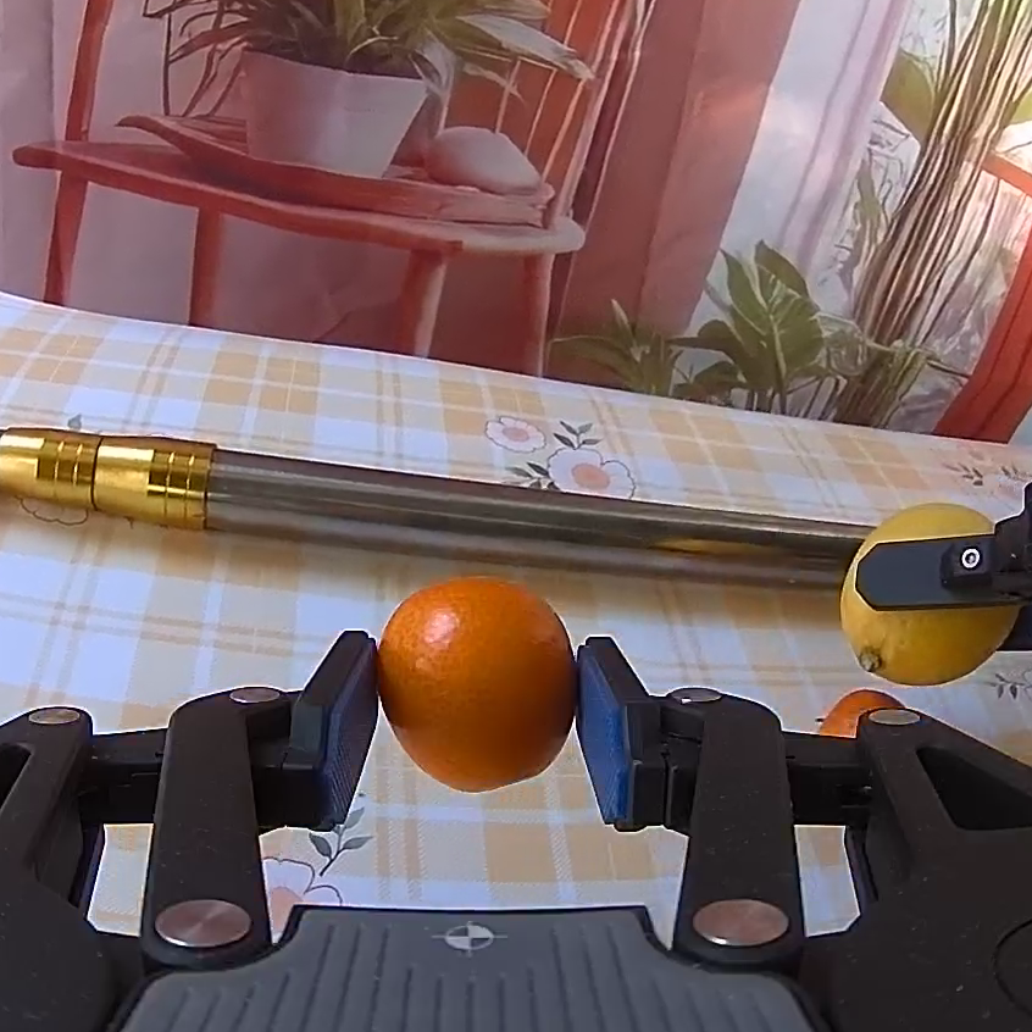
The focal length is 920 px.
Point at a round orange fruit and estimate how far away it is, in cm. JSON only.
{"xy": [477, 667], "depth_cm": 13.6}
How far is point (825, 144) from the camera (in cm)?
66.8
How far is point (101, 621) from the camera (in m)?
0.27
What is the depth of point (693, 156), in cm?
68.1
